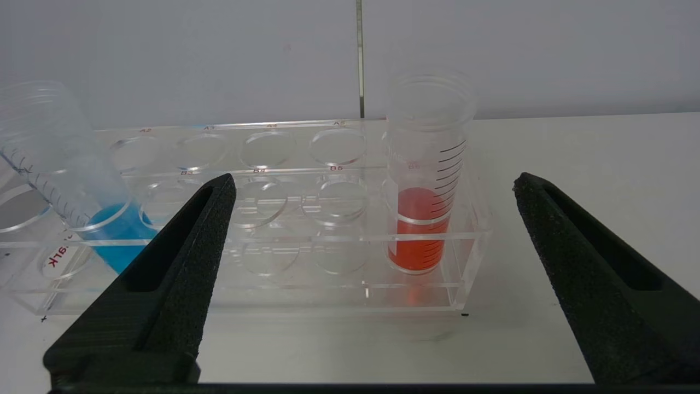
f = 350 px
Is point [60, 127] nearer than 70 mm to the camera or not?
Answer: Nope.
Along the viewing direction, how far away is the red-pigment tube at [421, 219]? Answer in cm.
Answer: 14.6
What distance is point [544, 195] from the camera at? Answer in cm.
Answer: 9.6
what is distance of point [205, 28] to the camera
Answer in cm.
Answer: 26.9
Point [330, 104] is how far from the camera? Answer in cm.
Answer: 31.7
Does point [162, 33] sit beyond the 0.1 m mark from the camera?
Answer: Yep.
